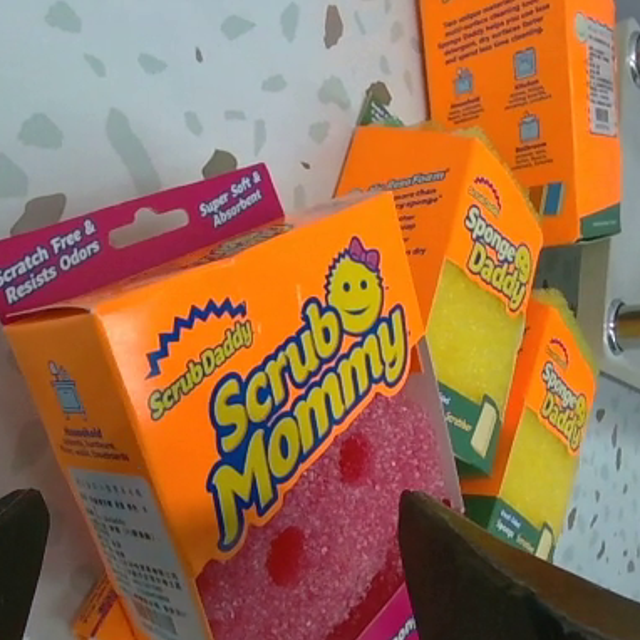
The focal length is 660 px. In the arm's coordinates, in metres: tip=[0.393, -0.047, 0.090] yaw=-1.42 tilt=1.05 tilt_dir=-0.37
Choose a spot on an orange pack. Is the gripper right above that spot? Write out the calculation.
Orange pack: at (521, 61)
Where the gripper would land: (219, 501)
Error right in the image: about 0.198 m
Error up in the image: about 0.181 m
Image right, in the arm's axes = (cos(yaw), sin(yaw)) = (cos(-1.42), sin(-1.42)) = (0.150, -0.989)
Image up, in the arm's axes = (-sin(yaw), cos(yaw)) = (0.989, 0.150)
Move = error right * image right + error up * image up = 0.198 * (0.150, -0.989) + 0.181 * (0.989, 0.150) = (0.209, -0.169) m
Target = tip + move = (0.393, -0.047) + (0.209, -0.169) = (0.602, -0.216) m
Length of the move = sqrt(0.209^2 + (-0.169)^2) = 0.269 m
Lined up (within 0.02 m)? 0.269 >= 0.02, so no
